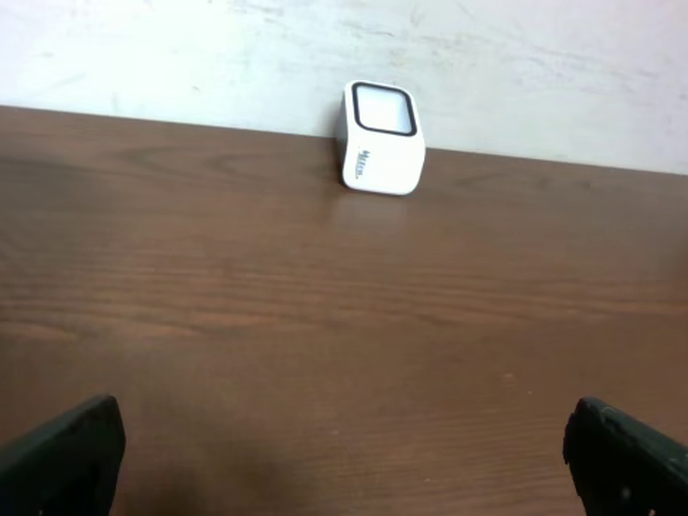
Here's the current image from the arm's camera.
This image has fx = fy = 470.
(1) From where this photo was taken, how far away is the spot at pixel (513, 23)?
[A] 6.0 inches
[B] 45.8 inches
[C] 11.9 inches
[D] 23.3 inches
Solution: [D]
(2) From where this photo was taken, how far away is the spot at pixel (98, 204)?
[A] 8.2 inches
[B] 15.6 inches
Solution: [B]
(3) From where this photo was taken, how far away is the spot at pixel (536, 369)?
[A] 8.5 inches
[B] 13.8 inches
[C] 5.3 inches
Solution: [B]
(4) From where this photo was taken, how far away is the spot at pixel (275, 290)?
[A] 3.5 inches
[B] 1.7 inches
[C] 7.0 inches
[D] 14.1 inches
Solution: [D]
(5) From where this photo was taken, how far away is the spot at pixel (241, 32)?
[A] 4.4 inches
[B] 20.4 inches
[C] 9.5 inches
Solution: [B]
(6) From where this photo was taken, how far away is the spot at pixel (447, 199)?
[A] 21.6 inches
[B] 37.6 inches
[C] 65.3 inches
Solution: [A]
